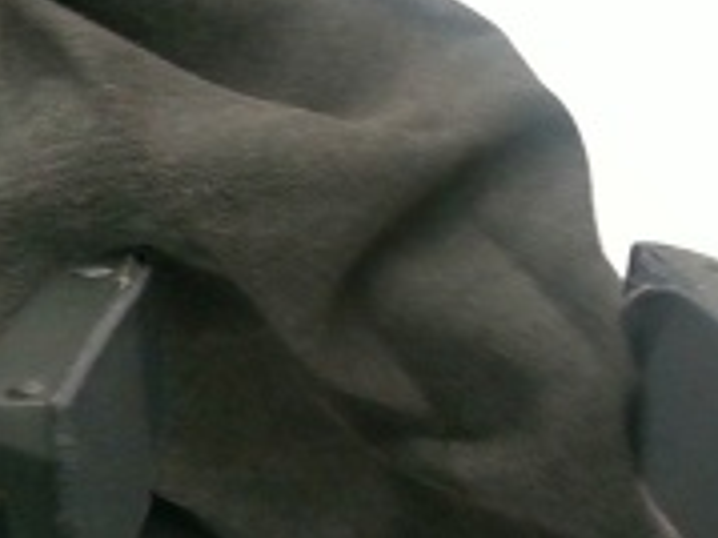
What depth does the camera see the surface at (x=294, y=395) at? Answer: Its depth is about 11.2 cm.
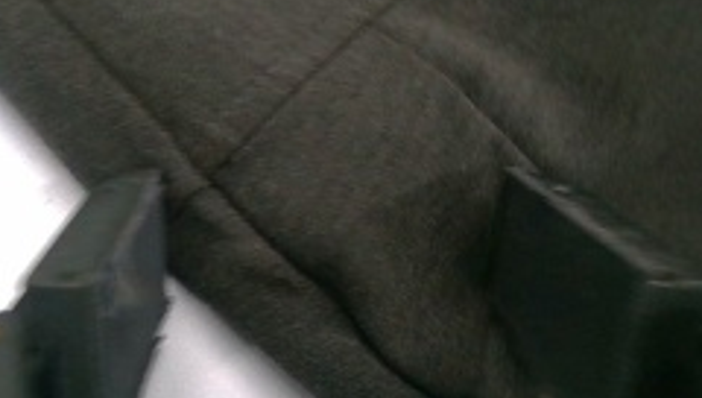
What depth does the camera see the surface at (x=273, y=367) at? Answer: Its depth is about 10.3 cm.
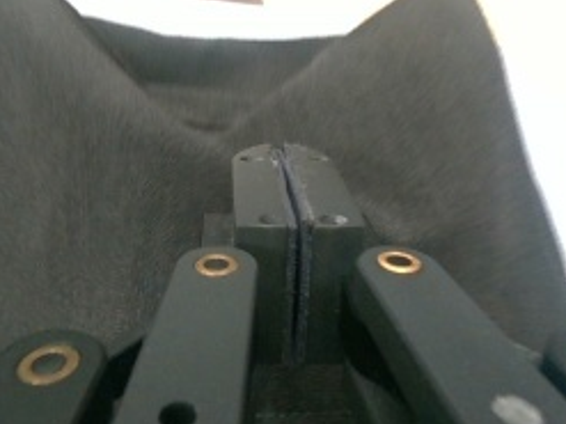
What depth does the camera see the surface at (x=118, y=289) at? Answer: Its depth is about 13.2 cm.
